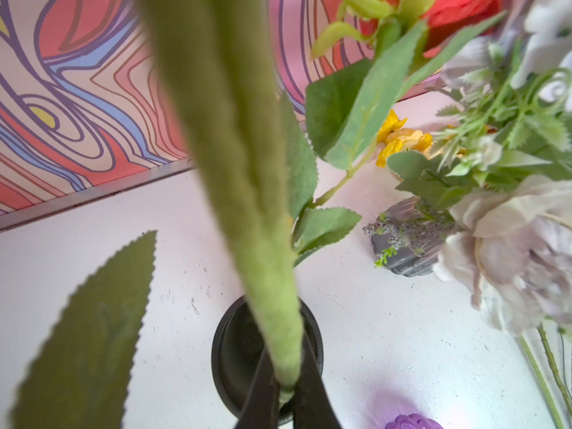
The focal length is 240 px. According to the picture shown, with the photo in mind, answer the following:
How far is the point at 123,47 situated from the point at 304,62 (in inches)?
9.41

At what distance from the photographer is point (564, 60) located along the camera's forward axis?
94 millimetres

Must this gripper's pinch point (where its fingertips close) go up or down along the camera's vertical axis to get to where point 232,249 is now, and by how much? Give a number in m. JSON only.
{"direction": "up", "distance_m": 0.040}

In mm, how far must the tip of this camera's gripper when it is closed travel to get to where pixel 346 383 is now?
297

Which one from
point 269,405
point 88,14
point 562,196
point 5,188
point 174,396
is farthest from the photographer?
point 5,188

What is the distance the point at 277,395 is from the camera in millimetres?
69

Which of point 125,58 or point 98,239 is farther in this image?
point 98,239

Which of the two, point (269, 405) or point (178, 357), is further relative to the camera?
point (178, 357)

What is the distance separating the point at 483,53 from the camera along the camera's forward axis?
0.337 feet

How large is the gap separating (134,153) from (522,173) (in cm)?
45.4

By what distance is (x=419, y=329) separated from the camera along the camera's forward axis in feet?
1.162

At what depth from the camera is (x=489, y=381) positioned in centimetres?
33.8

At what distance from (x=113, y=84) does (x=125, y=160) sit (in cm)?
13.3

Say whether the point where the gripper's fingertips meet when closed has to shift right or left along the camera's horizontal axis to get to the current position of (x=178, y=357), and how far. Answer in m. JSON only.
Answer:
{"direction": "left", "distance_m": 0.146}

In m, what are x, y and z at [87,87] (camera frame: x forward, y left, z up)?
(0.278, 0.235, 0.140)

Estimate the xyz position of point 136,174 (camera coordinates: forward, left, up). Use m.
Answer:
(0.416, 0.263, 0.066)

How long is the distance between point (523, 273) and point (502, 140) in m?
0.053

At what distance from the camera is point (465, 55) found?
0.346 feet

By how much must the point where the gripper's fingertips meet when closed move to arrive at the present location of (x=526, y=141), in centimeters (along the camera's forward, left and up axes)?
(0.8, -10.5, 7.9)

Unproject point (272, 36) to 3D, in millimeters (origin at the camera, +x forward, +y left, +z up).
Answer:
(313, 18, 221)

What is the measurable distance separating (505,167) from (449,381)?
353 millimetres

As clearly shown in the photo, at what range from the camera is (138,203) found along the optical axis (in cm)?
39.1

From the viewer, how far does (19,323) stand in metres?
0.330

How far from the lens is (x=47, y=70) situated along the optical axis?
0.250 m

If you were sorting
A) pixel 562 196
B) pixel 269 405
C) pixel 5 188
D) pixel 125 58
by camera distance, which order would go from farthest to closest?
pixel 5 188
pixel 125 58
pixel 562 196
pixel 269 405

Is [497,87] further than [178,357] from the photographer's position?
No

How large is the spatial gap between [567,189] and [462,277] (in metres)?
0.051
